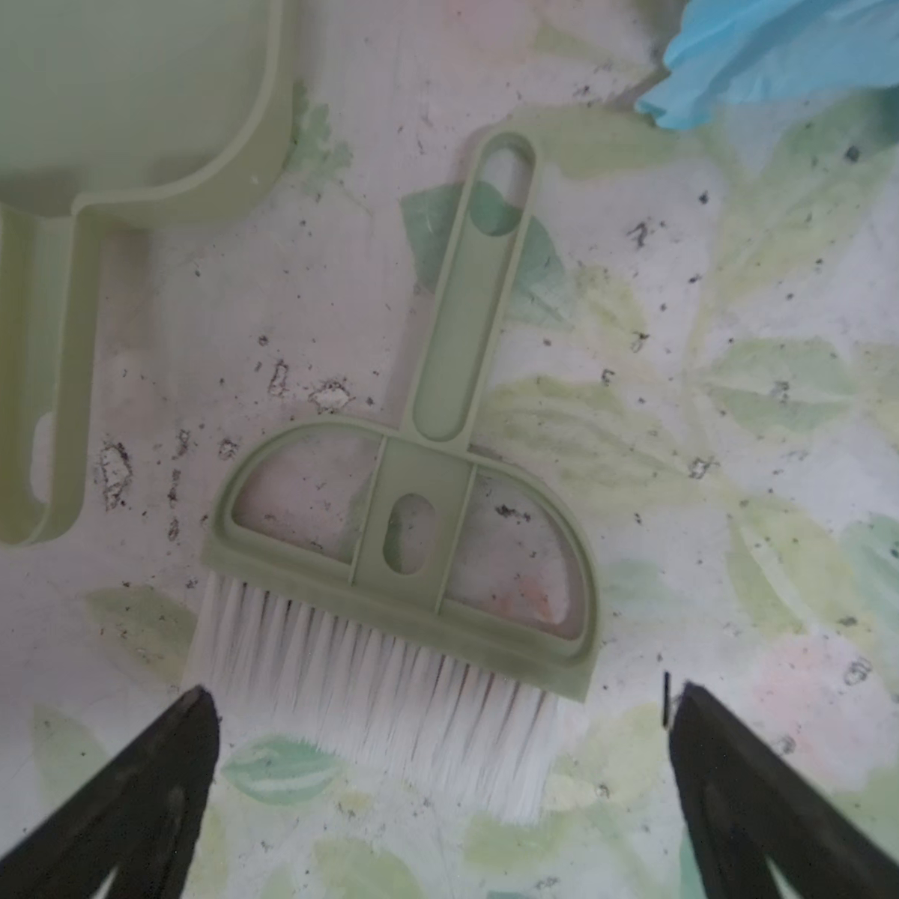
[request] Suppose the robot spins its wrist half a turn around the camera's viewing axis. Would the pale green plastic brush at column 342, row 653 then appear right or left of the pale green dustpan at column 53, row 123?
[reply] Left.
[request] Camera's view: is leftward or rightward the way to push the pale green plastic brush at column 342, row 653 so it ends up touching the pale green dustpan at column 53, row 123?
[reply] Leftward.
